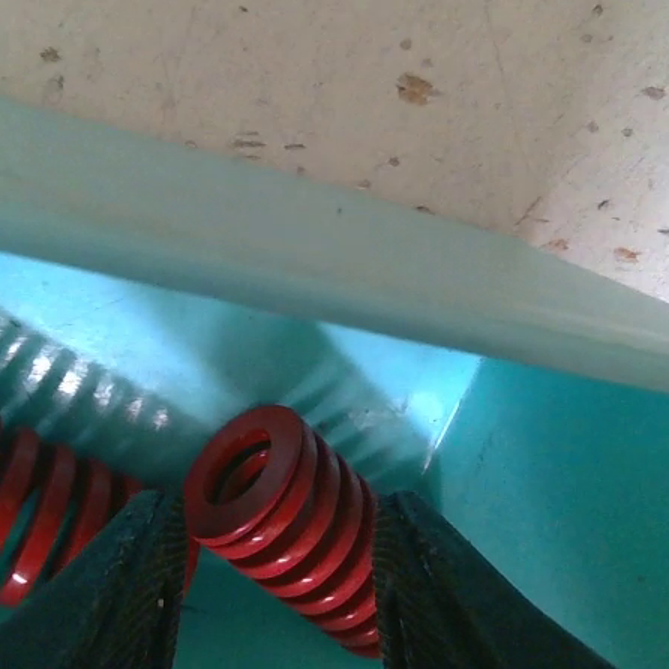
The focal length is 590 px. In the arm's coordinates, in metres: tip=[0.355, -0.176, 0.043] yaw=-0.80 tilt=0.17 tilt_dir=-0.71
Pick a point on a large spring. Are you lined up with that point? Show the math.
Large spring: at (278, 504)
Spot straight below the gripper: (284, 514)
Error right in the picture: about -0.001 m
Error up in the picture: about 0.002 m
Picture right, in the arm's axes = (cos(yaw), sin(yaw)) = (cos(-0.80), sin(-0.80)) = (0.697, -0.717)
Picture up, in the arm's axes = (-sin(yaw), cos(yaw)) = (0.717, 0.697)
Move = error right * picture right + error up * picture up = -0.001 * (0.697, -0.717) + 0.002 * (0.717, 0.697) = (0.001, 0.002) m
New position = tip + move = (0.355, -0.176) + (0.001, 0.002) = (0.356, -0.174) m
Distance to move = sqrt(0.001^2 + 0.002^2) = 0.002 m
Lined up (within 0.02 m)? 0.002 < 0.02, so yes
